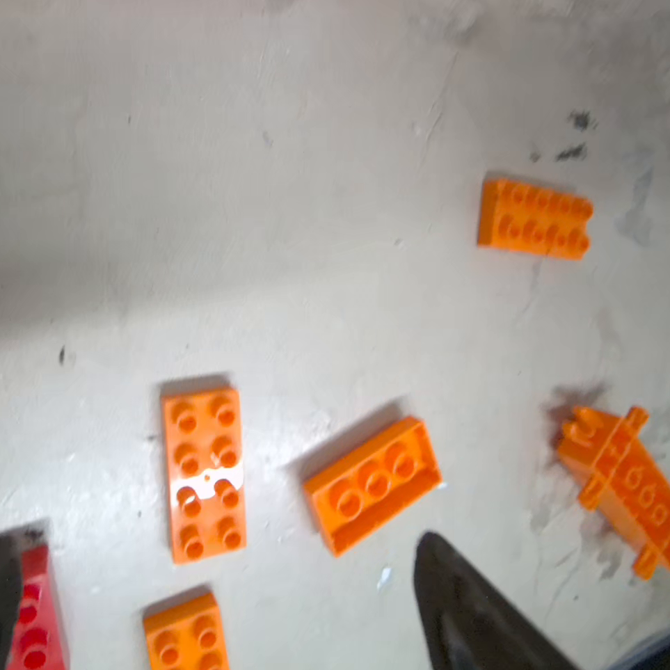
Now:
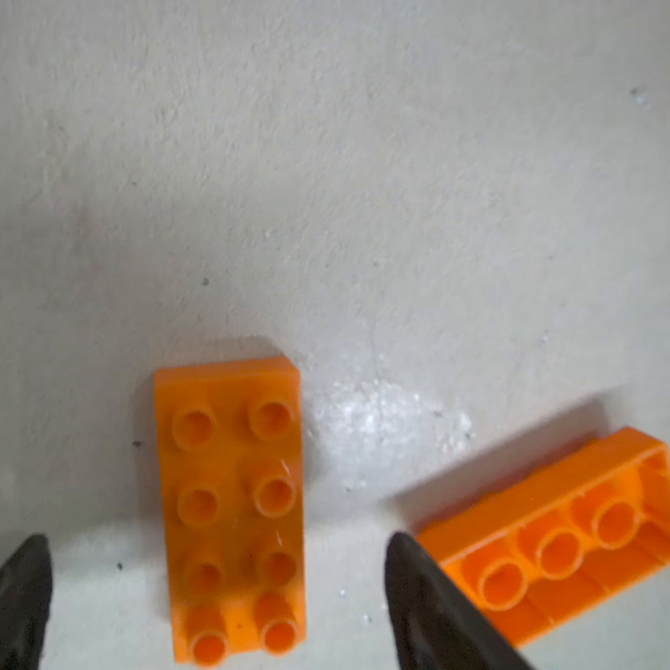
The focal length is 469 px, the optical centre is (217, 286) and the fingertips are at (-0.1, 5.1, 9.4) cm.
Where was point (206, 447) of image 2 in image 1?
[193, 434]
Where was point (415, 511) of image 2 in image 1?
[303, 469]
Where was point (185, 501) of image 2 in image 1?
[181, 464]
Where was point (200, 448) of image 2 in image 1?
[190, 435]
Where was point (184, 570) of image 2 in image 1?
[181, 504]
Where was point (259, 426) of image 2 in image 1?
[220, 423]
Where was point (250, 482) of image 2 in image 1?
[216, 453]
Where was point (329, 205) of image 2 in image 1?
[250, 303]
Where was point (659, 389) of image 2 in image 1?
[427, 394]
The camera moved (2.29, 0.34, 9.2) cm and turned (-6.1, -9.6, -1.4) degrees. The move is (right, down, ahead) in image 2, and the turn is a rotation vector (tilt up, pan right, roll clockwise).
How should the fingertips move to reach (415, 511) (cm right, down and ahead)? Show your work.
Match in image 1: (303, 469)
Lens distortion: small
With the camera's turn undone = (303, 469) rotated by (6.1, 9.6, 1.4) degrees = (379, 423)
Disparity in y = 423 - 511 = -88 px
Pixels from centre = 423 - 286 = 137 px
Depth = (focal length * move down - pixels from centre * move ahead) / disparity = (469 * 0.34 - 137 * 9.2) / (-88) = (159.46 - 1260.4) / (-88) = -1100.94 / (-88) = 12.5 cm
Right of the camera: about 5.3 cm
Down from the camera: about 5.7 cm
Offset = (right, down, depth) - fingertips = (5.3, 5.7, 12.5) - (-0.1, 5.1, 9.4) = (5.4, 0.6, 3.1) cm
Between the fingers? no
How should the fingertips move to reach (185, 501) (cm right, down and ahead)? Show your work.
Match in image 1: (181, 464)
Lens distortion: small
With the camera's turn undone = (181, 464) rotated by (6.1, 9.6, 1.4) degrees = (256, 409)
Disparity in y = 409 - 501 = -92 px
Pixels from centre = 409 - 286 = 123 px
Depth = (focal length * move down - pixels from centre * move ahead) / disparity = (469 * 0.34 - 123 * 9.2) / (-92) = (159.46 - 1131.6) / (-92) = -972.14 / (-92) = 10.6 cm
Right of the camera: about -0.7 cm
Down from the camera: about 4.6 cm
Offset = (right, down, depth) - fingertips = (-0.7, 4.6, 10.6) - (-0.1, 5.1, 9.4) = (-0.6, -0.5, 1.2) cm
Between the fingers? maybe
